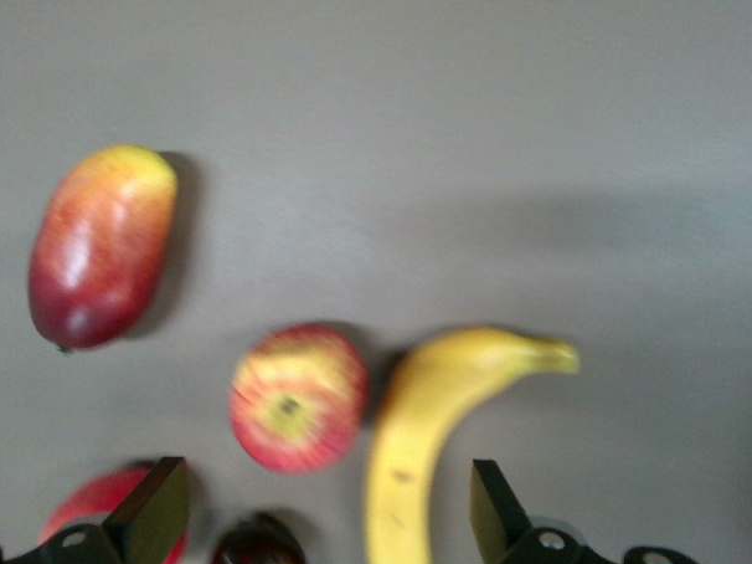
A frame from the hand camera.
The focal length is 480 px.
Q1. After a quarter turn counterclockwise, is the apple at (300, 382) below or above the banana?
A1. Below

Q2. Looking at this photo, which side of the banana holds the apple, left or right?
A2. Left

